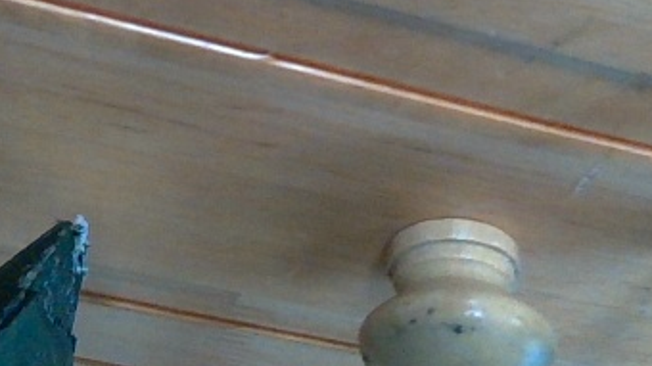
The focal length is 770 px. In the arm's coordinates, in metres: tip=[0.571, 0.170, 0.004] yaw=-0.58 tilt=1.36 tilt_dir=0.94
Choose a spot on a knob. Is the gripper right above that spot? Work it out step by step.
Knob: at (457, 326)
Where the gripper would land: (380, 241)
Error right in the picture: about 0.010 m
Error up in the picture: about -0.011 m
Picture right, in the arm's axes = (cos(yaw), sin(yaw)) = (cos(-0.58), sin(-0.58)) = (0.836, -0.548)
Picture up, in the arm's axes = (-sin(yaw), cos(yaw)) = (0.548, 0.836)
Move = error right * picture right + error up * picture up = 0.010 * (0.836, -0.548) + (-0.011) * (0.548, 0.836) = (0.002, -0.015) m
Goal = tip + move = (0.571, 0.170) + (0.002, -0.015) = (0.573, 0.155) m
Length of the move = sqrt(0.002^2 + (-0.015)^2) = 0.015 m
Lined up (within 0.02 m)? 0.015 < 0.02, so yes
